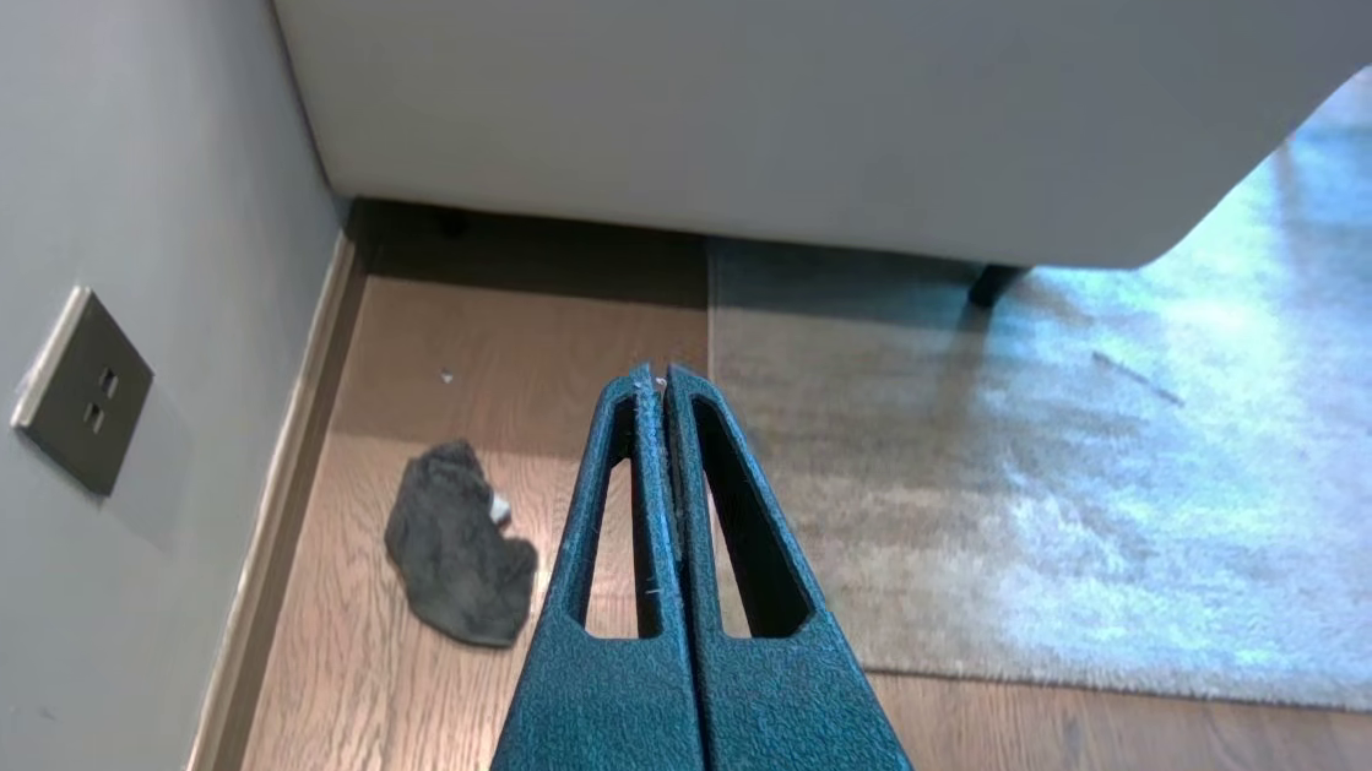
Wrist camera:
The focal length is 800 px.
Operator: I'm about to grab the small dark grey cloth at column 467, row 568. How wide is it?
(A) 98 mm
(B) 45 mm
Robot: (A)
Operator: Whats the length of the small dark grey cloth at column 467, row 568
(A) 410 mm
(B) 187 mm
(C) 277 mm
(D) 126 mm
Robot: (B)
